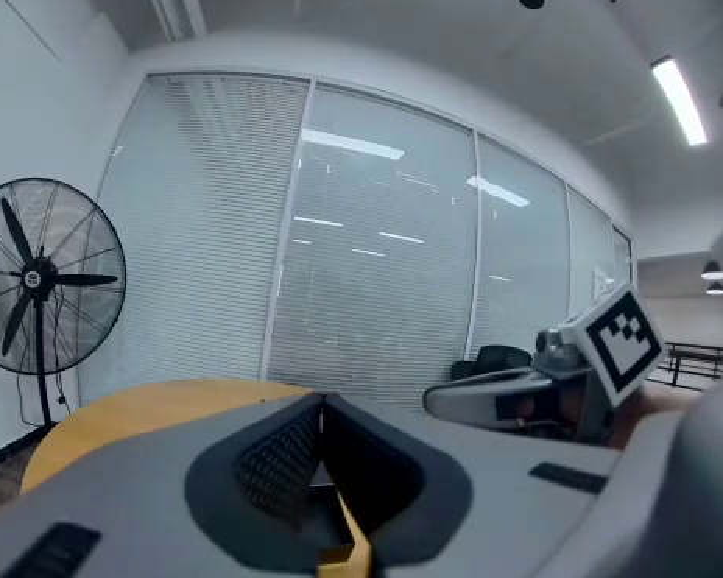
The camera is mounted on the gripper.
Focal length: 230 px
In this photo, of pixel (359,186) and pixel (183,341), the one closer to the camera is pixel (183,341).
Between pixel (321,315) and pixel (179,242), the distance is 771 mm.
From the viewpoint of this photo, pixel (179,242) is 889 mm away.
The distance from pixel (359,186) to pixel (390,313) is 668 mm.
